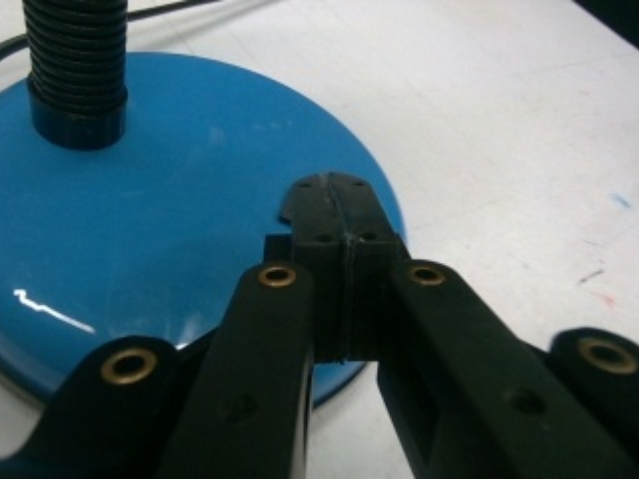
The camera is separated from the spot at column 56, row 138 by 0.117 metres.
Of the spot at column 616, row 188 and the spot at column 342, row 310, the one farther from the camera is the spot at column 616, row 188.
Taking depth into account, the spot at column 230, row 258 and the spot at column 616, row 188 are 0.262 metres apart.
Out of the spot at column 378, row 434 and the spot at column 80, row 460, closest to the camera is the spot at column 80, row 460.
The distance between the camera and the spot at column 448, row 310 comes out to 0.070 metres.
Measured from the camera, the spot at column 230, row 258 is 0.117 metres away.
